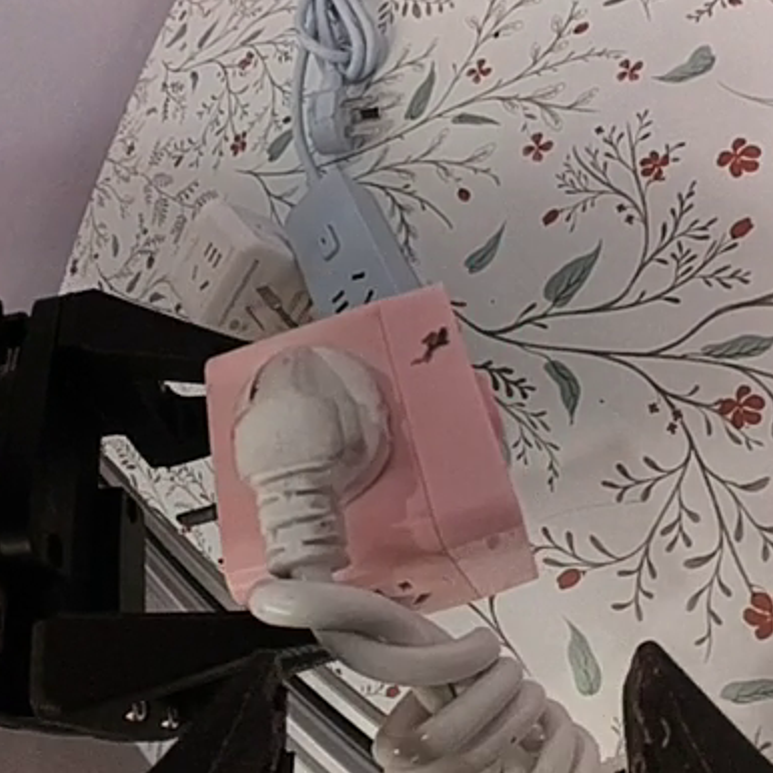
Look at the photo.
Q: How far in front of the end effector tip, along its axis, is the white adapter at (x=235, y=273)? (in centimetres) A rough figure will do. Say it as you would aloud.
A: twenty-four centimetres
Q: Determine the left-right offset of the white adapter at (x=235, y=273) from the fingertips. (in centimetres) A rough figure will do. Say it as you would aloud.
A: ten centimetres left
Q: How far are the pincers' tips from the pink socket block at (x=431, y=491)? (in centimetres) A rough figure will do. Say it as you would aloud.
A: four centimetres
